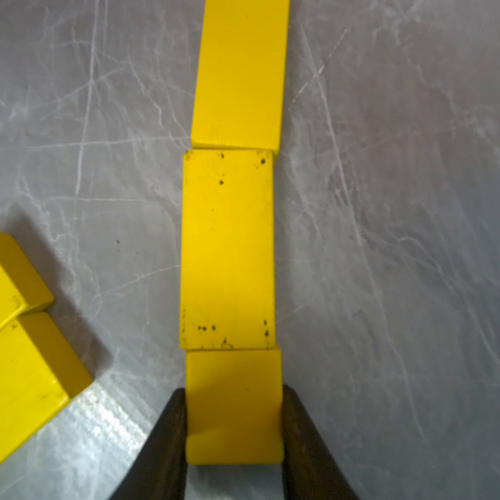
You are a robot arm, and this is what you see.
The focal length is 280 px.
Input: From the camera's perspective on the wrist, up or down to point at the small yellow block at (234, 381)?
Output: Up
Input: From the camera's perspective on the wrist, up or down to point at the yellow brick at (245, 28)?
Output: Up
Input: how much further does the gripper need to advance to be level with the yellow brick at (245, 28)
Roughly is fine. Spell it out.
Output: Six centimetres
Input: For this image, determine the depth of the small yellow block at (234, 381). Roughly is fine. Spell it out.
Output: Nine centimetres
